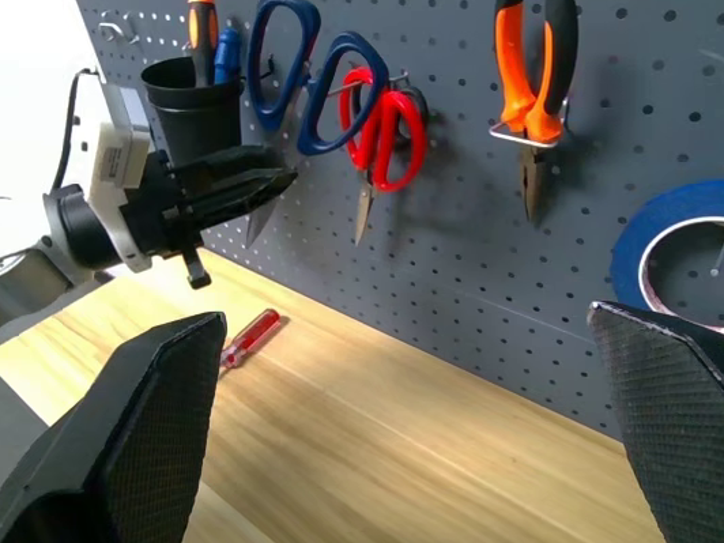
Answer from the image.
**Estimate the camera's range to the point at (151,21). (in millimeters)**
roughly 567 millimeters

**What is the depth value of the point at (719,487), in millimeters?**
roughly 68 millimeters

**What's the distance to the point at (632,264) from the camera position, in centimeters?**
roughly 34 centimeters

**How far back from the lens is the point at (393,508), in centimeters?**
roughly 43 centimeters

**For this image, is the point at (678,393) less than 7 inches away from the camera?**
yes

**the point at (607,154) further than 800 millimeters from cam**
no

